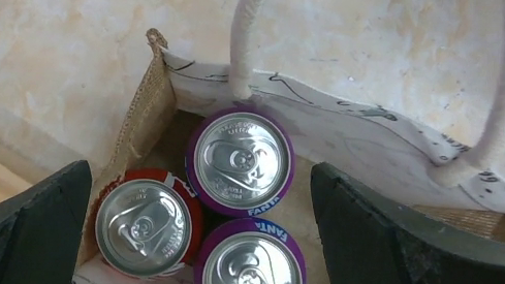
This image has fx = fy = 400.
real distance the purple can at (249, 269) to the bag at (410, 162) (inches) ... 4.3
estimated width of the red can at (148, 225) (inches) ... 2.4
